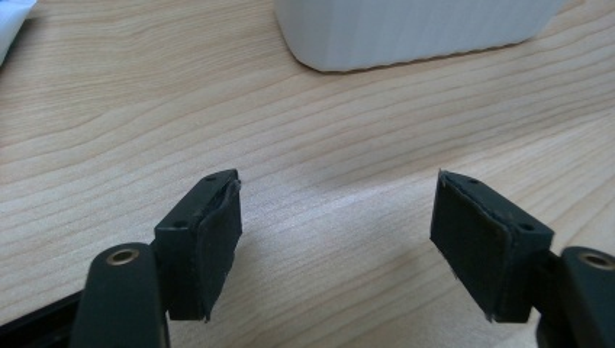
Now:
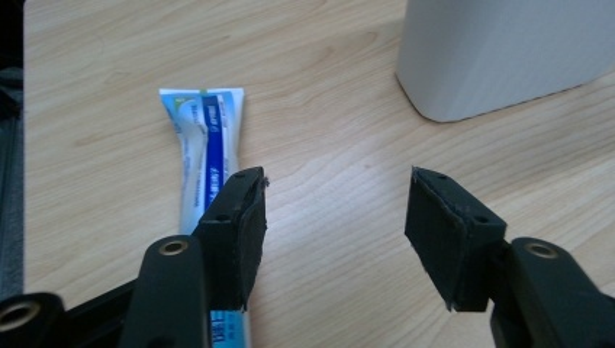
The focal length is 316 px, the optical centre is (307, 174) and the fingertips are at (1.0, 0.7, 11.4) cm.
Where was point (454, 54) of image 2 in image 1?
out of view
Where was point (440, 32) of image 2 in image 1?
out of view
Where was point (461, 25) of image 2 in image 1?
out of view
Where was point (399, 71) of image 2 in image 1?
[277, 7]
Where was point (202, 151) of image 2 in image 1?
out of view
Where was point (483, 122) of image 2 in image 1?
[384, 78]
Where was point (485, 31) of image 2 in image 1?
out of view
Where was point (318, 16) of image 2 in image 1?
out of view
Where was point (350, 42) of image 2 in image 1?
out of view
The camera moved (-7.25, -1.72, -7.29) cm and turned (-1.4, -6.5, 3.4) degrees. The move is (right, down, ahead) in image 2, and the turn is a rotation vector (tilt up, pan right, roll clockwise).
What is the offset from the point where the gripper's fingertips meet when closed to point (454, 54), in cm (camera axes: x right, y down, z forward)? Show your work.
In image 1: out of view, so can't triangulate
Depth ≈ 16.9 cm
Right of the camera = (x − centre x) × depth / focal length = (454 − 307) × 16.9 / 316 = 7.9 cm
Down from the camera = (y − centre y) × depth / focal length = (54 − 174) × 16.9 / 316 = -6.4 cm
From the fingertips = (right, down, depth) − fingertips = (7.9, -6.4, 16.9) − (1.0, 0.7, 11.4) = (6.9, -7.1, 5.5) cm
Between the fingers? no
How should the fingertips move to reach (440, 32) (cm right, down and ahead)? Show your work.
In image 1: out of view, so can't triangulate
Depth ≈ 16.9 cm
Right of the camera = (x − centre x) × depth / focal length = (440 − 307) × 16.9 / 316 = 7.1 cm
Down from the camera = (y − centre y) × depth / focal length = (32 − 174) × 16.9 / 316 = -7.6 cm
From the fingertips = (right, down, depth) − fingertips = (7.1, -7.6, 16.9) − (1.0, 0.7, 11.4) = (6.1, -8.3, 5.5) cm
Between the fingers? no
